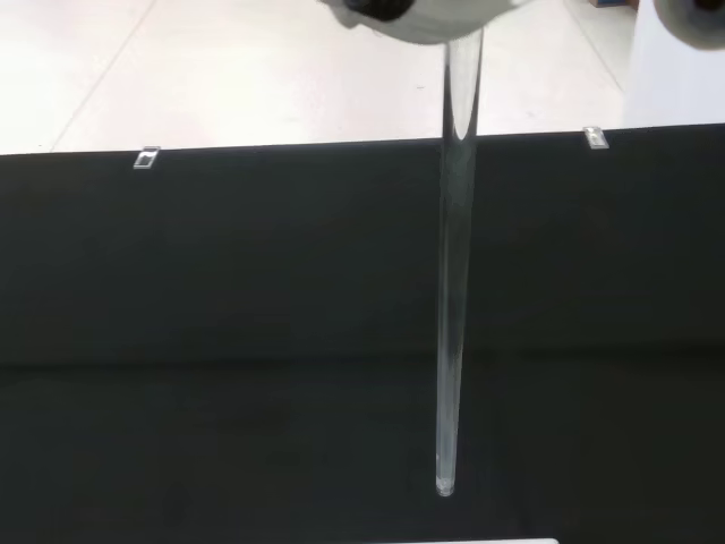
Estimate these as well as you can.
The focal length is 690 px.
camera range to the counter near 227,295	603mm
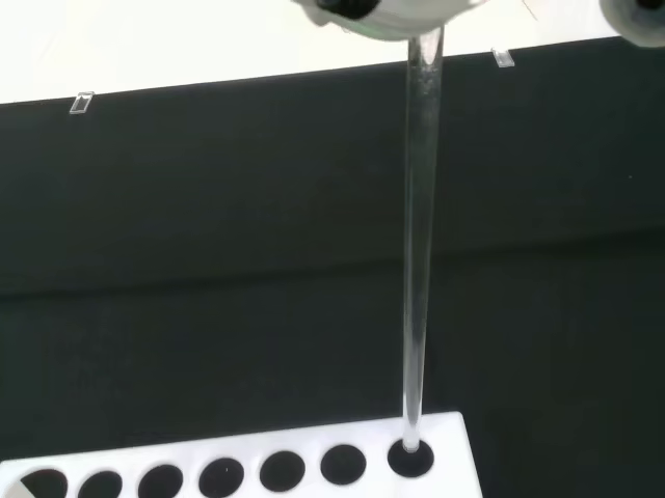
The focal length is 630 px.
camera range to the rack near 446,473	294mm
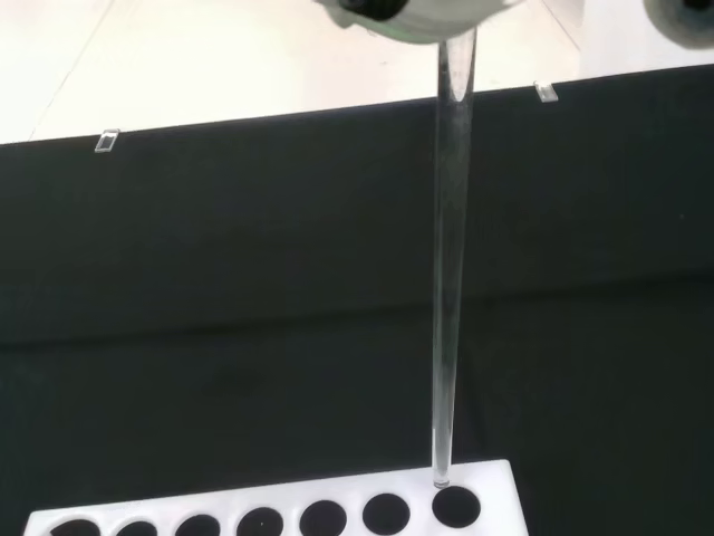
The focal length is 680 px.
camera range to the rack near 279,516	320mm
